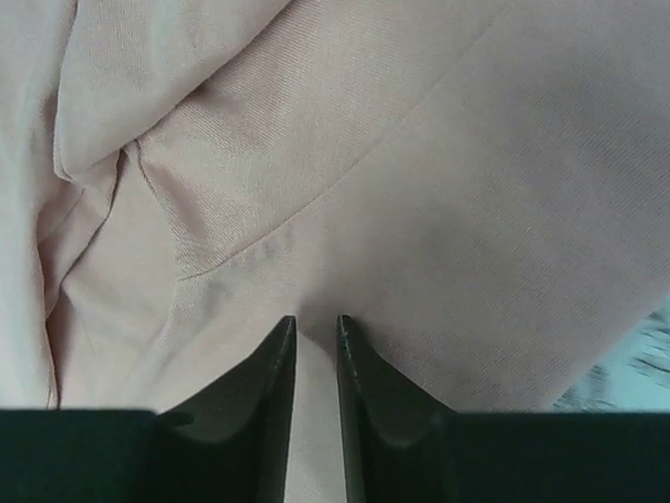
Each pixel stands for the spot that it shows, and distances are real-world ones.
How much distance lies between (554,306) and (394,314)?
0.04 metres

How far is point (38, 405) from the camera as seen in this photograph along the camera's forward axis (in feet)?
0.74

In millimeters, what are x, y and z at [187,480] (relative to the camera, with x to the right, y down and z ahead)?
(-13, 20, 42)

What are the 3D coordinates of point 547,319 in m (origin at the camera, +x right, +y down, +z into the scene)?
(0.055, 0.018, 0.129)

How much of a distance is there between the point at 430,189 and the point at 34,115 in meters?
0.15

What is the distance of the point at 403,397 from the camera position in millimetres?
86

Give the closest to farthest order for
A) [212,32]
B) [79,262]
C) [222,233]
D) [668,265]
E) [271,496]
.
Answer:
[271,496]
[668,265]
[212,32]
[222,233]
[79,262]

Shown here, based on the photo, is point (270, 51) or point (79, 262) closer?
point (270, 51)

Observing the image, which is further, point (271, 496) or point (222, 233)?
point (222, 233)

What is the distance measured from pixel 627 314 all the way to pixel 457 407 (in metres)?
0.05

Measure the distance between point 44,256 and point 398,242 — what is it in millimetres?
151

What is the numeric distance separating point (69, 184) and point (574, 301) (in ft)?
0.58

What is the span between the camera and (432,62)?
0.13m

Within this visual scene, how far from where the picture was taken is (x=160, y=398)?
19.2cm

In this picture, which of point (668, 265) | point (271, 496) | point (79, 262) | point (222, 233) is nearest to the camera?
point (271, 496)

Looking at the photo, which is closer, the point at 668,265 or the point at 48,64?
the point at 668,265

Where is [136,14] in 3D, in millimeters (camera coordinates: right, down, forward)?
(-62, -74, 154)

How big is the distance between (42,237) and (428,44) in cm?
16.5

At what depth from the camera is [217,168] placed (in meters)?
0.16

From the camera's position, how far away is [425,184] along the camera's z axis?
13.4 cm

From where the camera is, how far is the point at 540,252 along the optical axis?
12.6 cm

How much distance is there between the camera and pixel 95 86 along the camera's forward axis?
0.532ft

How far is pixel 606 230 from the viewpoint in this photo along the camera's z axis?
11.9 cm
